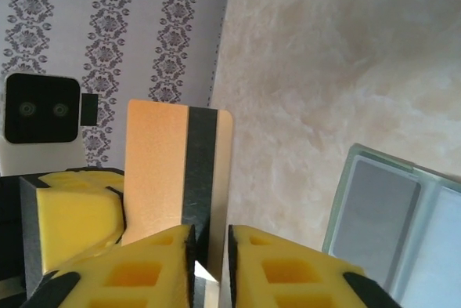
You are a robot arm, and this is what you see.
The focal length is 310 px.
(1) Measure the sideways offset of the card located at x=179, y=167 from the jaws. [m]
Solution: Looks like 0.011 metres left.
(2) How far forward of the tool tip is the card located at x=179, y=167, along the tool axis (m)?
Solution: Around 0.016 metres forward.
